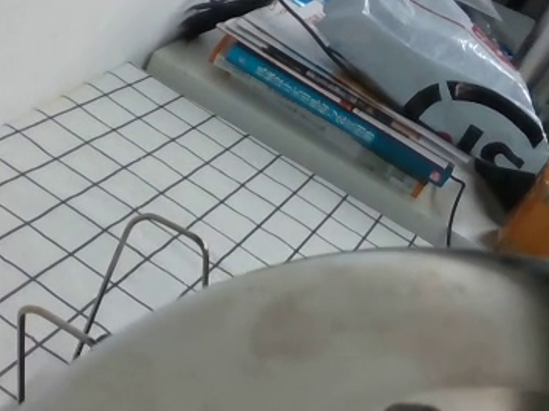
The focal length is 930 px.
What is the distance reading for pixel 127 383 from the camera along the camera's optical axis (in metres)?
0.180

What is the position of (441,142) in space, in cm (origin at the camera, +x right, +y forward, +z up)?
(17.6, 100.6, 6.6)

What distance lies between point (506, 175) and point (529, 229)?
6.3cm

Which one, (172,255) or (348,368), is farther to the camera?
(172,255)

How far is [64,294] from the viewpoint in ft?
2.087

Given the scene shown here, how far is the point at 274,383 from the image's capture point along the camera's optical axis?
0.178m

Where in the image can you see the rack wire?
(110, 268)

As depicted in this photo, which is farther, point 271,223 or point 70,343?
point 271,223

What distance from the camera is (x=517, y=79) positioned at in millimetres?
1015

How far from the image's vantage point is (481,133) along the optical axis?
99.8cm

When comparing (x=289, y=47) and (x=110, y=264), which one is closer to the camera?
(x=110, y=264)

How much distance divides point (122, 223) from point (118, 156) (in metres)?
0.105

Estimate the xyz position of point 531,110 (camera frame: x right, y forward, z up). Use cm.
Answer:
(26.2, 98.8, 9.7)

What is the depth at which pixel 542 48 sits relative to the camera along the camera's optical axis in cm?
140.2

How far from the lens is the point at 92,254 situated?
2.261ft

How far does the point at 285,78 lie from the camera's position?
3.236 ft

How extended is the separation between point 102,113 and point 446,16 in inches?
15.43

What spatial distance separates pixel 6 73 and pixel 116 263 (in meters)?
0.168
